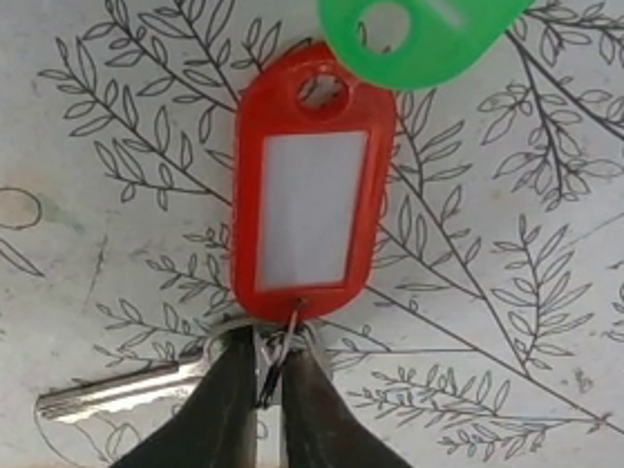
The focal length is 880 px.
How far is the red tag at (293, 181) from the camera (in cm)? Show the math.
Actual span ≈ 2.1 cm
Edge pixels: (236, 180), (384, 185)
Span in pixels = sqrt((384 - 236)^2 + (185 - 180)^2) = 148 px
Depth = focal length * actual span / span in pixels = 880 * 2.1 / 148 = 12.5 cm
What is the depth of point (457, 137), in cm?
12.3
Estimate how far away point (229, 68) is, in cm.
11.2
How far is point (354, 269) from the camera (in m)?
0.135
